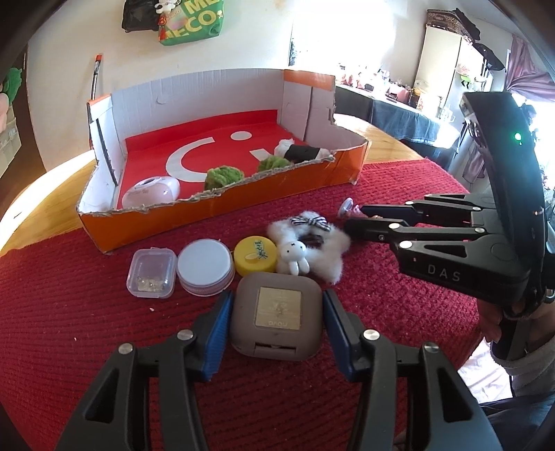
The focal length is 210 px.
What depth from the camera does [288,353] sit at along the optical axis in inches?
3.50

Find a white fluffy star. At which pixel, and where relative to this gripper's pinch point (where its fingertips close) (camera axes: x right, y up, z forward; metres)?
(329, 250), offset (0.035, 0.028, 0.010)

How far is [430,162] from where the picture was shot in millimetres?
333

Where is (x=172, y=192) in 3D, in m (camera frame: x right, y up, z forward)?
(-0.082, 0.038, 0.148)

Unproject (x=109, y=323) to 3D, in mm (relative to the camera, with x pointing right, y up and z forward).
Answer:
(-109, -53, 97)

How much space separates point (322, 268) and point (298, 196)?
0.086 m

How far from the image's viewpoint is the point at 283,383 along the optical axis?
0.305 ft

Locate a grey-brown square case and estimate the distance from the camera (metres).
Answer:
[274, 347], 0.090 metres

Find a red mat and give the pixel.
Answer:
(103, 330)

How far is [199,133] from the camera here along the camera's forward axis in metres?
0.276

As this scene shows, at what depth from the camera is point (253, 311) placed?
0.098 meters

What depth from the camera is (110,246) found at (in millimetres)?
129

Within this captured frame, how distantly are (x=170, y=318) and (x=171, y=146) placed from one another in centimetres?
24.4

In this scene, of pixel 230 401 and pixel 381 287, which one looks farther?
pixel 381 287

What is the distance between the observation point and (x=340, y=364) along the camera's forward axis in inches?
2.91

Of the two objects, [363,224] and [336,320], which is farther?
[363,224]

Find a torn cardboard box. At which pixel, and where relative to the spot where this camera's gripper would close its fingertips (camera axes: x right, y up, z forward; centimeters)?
(216, 204), offset (-4.4, 6.1, 1.7)

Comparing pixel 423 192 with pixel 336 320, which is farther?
pixel 423 192

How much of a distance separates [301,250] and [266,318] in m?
0.049

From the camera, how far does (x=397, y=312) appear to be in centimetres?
12.3

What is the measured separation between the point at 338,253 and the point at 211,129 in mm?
269
